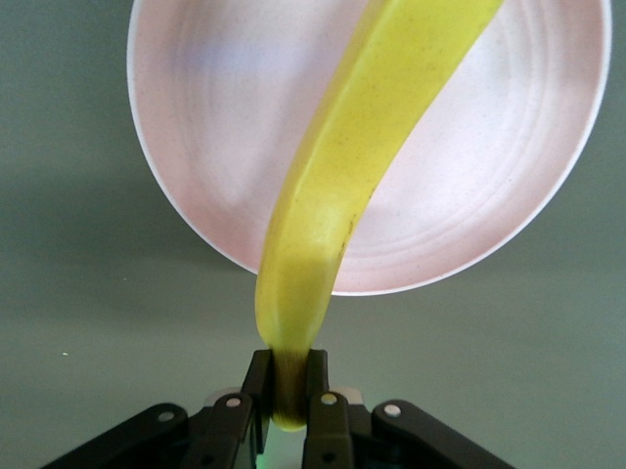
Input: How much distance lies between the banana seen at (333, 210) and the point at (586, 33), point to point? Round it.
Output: 12 cm
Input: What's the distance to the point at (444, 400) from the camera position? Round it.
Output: 32 cm
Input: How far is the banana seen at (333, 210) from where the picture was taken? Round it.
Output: 13 cm
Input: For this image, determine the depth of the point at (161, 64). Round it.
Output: 16 cm
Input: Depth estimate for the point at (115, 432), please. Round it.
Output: 10 cm
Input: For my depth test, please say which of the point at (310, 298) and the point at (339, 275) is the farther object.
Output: The point at (339, 275)
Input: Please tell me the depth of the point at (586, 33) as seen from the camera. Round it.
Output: 14 cm
